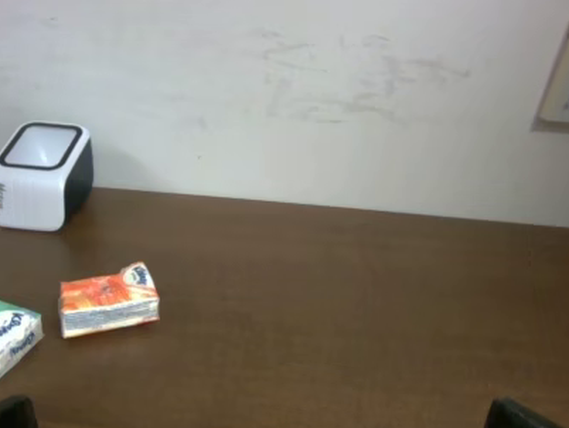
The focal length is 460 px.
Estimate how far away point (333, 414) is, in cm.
31.6
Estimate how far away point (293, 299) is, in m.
0.432
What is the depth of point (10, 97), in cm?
57.8
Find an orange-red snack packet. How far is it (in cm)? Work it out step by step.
Location: (109, 302)
Opposite edges: (60, 310), (155, 289)
Size in the image = sqrt((155 - 60)^2 + (310 - 289)^2) = 97 px
Physical size: about 7.3 cm
Depth = focal length * physical size / size in the image = 460 * 7.3 / 97 = 34.6 cm
